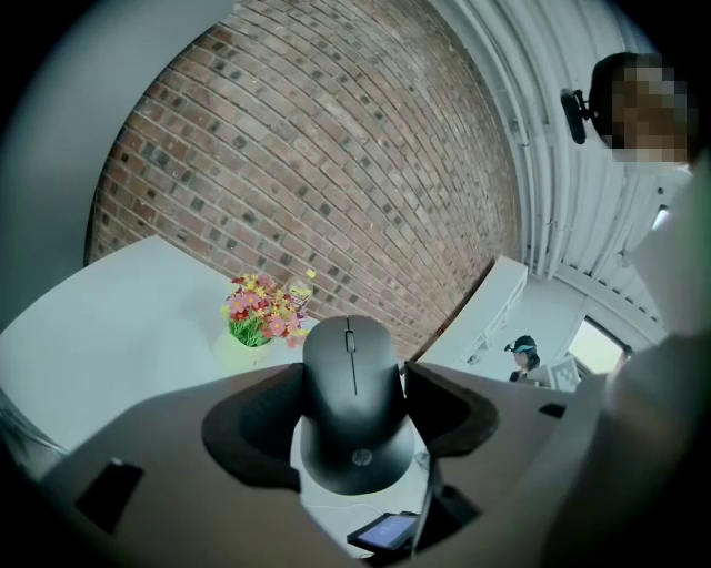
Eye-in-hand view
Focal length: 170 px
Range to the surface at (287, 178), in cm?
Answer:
About 48.0 cm
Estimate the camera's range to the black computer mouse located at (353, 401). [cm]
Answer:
About 7.7 cm
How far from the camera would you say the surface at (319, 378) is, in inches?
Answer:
About 3.4 in
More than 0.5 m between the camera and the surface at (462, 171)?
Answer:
Yes
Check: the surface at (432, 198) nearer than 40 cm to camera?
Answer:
No
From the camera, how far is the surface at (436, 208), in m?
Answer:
About 0.783 m
